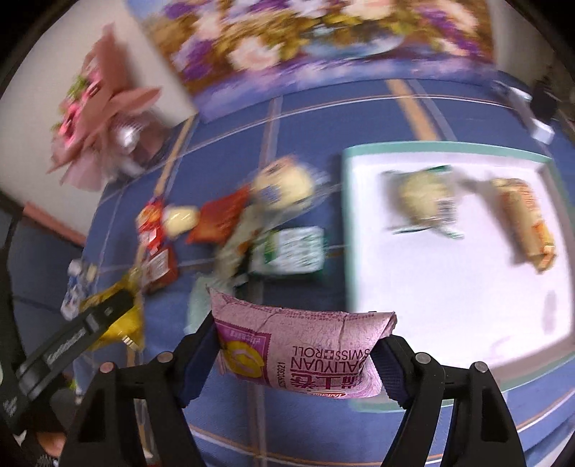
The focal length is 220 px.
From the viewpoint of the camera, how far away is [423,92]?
0.228 metres

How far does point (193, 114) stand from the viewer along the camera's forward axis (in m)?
0.426

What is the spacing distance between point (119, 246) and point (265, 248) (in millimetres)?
358

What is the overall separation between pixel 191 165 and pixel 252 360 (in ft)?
1.159

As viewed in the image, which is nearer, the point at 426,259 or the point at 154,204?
the point at 426,259

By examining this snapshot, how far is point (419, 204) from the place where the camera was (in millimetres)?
162

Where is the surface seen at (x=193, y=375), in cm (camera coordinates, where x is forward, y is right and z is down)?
(6.9, -3.7, 4.7)

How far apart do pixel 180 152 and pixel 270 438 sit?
481mm

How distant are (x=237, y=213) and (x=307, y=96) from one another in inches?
10.13

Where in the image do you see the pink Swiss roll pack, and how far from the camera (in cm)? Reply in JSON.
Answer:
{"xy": [298, 348], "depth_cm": 8.7}

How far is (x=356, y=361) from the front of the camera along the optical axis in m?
0.082

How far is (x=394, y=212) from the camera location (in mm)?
189

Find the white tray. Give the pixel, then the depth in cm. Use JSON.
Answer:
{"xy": [449, 287], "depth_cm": 15.1}

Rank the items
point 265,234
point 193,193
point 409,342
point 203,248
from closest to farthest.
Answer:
point 409,342 < point 265,234 < point 203,248 < point 193,193

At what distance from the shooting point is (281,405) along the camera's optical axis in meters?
0.167

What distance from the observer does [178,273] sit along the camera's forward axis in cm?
25.2

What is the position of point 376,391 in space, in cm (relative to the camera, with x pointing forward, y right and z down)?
(9.1, 4.4, 7.1)

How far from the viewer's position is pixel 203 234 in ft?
0.769

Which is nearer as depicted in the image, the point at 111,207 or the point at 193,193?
the point at 193,193
